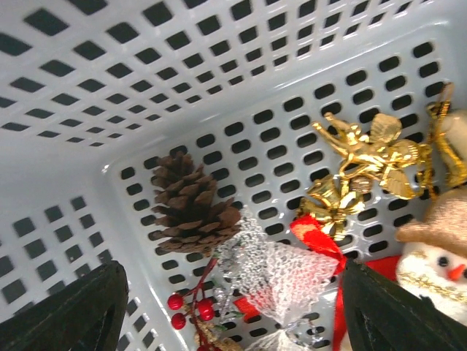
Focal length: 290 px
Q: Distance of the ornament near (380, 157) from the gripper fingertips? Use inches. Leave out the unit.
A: 3.4
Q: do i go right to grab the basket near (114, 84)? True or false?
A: false
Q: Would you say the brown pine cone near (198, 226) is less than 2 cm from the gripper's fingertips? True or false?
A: false
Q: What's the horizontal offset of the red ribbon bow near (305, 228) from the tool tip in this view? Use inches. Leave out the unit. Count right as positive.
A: +1.4
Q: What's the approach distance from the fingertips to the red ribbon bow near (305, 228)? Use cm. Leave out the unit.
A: 4.8
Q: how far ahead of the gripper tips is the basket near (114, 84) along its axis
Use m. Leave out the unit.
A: 0.024
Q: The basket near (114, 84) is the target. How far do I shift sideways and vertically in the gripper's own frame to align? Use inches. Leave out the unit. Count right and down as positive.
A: [-1.6, -2.3]
